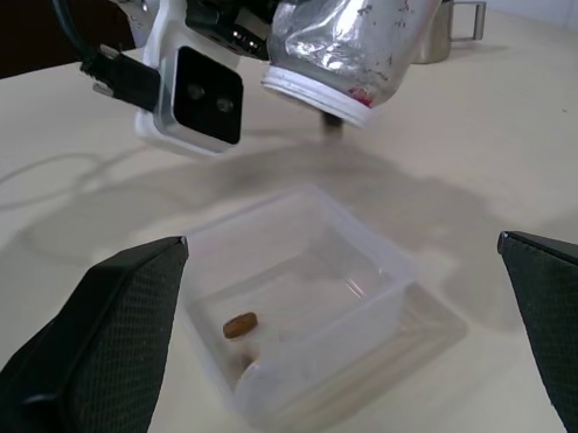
Q: Which is nearest the camera out of the surface at x=209, y=123 and the surface at x=69, y=198?
A: surface at x=209, y=123
Q: what is distance of the surface at x=110, y=91 to the camera
(Unit: millimetres)
A: 205
Q: Okay, how far behind the surface at x=157, y=113 does the surface at x=235, y=187 sit? (Unit: millimetres)
A: 168
Q: Can you tell how far the surface at x=451, y=354 is from the camera? (Unit: millimetres)
A: 240
Q: The surface at x=69, y=198 to the surface at x=301, y=7, how far? (Unit: millimetres)
A: 299
Q: Give the depth of the surface at x=301, y=7 relative to the camera. (Unit: millimetres)
A: 169
Q: Work out how far the surface at x=110, y=91 is from the surface at x=451, y=354. (Unit: millimetres)
A: 211
Q: How far from the surface at x=157, y=113 is the surface at x=235, y=187? (Unit: millimetres)
A: 171
